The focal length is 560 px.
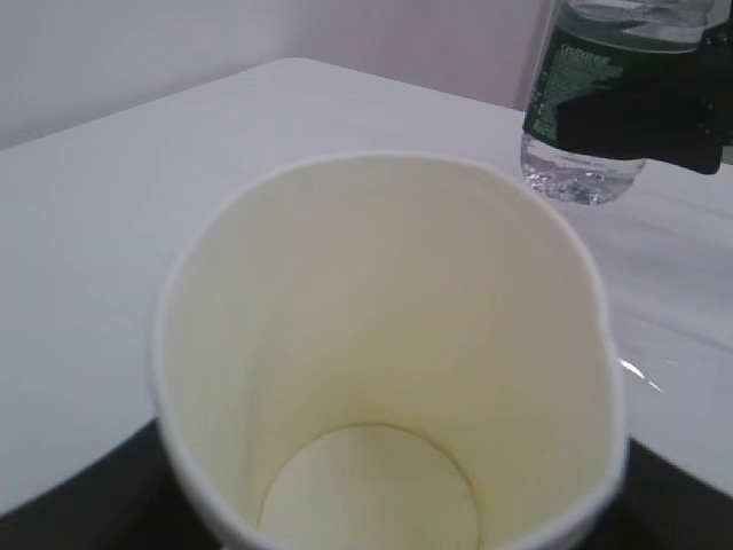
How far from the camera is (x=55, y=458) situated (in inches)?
8.44

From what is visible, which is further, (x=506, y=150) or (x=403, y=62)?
(x=403, y=62)

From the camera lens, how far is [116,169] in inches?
16.13

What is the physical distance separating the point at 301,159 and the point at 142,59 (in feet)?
0.60

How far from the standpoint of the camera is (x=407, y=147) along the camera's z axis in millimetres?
508

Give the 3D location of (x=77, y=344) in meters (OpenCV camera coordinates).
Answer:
(-0.135, 0.041, 0.264)

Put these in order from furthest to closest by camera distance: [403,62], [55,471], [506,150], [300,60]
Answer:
[403,62] → [300,60] → [506,150] → [55,471]

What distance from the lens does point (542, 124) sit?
316 mm

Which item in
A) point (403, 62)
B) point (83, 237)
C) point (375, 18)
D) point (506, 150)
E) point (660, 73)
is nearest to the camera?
point (660, 73)

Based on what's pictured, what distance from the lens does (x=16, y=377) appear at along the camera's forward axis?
24.5 cm

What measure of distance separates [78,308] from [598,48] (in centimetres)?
28.7

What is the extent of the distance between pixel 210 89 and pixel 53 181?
0.23 m

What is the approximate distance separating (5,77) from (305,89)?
0.928ft

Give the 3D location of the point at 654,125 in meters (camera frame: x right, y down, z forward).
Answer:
(0.140, -0.064, 0.277)

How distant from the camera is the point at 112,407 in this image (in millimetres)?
237

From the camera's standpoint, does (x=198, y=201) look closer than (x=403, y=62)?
Yes

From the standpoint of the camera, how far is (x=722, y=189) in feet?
1.62

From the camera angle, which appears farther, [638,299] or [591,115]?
[638,299]

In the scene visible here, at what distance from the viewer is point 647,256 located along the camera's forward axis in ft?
1.27

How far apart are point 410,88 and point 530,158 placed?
344 mm

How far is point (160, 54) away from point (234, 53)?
4.02 inches

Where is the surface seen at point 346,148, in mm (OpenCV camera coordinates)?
(-18, -94, 489)

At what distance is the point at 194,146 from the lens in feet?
1.50
